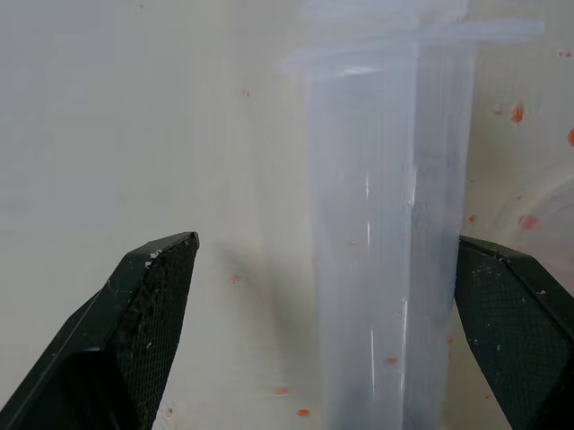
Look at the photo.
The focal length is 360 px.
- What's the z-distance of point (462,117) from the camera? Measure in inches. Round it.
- approximately 3 inches
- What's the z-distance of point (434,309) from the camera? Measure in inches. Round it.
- approximately 4 inches
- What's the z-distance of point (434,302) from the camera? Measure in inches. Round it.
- approximately 4 inches
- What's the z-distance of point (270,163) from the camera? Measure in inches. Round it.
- approximately 4 inches
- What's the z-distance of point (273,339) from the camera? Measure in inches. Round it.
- approximately 5 inches
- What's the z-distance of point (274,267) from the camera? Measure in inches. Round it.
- approximately 5 inches
